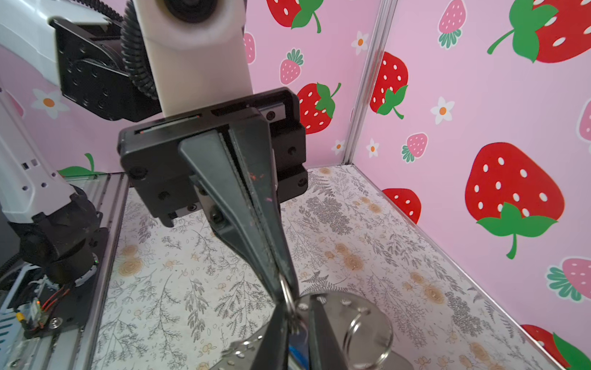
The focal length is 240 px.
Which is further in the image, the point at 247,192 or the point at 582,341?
the point at 582,341

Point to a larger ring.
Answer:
(367,341)

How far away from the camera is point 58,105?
0.56m

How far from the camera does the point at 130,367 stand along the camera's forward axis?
35.4 cm

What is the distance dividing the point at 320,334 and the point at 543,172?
1.951 ft

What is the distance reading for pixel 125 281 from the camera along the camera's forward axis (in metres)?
0.45

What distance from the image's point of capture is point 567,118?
1.348 ft

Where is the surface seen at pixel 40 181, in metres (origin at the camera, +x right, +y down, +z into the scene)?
(-0.348, -0.005, 0.336)

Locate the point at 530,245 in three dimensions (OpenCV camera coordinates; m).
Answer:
(0.465, 0.110, 0.477)

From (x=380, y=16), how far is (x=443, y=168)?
1.518 feet

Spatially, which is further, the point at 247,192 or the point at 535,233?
the point at 535,233

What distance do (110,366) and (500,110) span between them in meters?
0.80

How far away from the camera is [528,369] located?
42.2 centimetres

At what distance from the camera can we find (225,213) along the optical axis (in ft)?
0.36

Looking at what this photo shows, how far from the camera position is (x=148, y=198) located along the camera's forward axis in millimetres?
137

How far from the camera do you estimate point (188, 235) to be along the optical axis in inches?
21.69

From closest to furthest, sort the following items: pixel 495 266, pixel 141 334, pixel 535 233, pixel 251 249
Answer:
pixel 251 249 → pixel 141 334 → pixel 535 233 → pixel 495 266

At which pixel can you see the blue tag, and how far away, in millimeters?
(296, 355), 78 millimeters

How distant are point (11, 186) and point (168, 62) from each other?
1.206 feet
